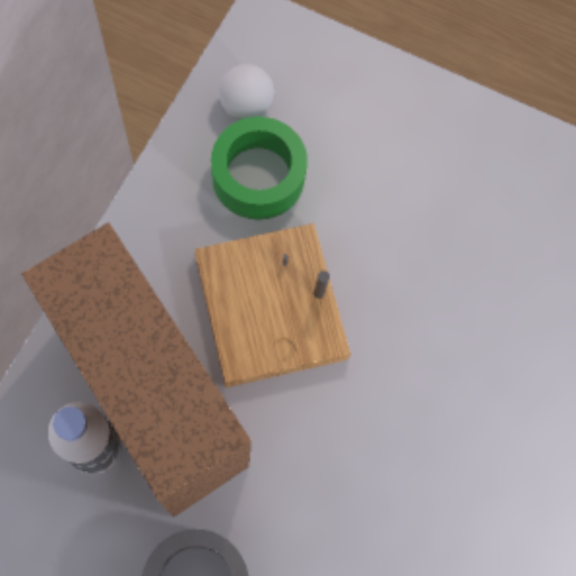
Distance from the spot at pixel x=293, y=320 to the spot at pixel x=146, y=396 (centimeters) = 25
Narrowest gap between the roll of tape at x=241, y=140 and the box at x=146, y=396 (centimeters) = 15
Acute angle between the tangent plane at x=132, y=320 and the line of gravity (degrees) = 90
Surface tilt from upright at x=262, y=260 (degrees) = 90
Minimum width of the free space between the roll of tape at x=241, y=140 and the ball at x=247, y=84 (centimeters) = 1
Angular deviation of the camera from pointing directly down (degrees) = 18
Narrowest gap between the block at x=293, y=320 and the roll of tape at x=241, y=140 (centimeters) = 3
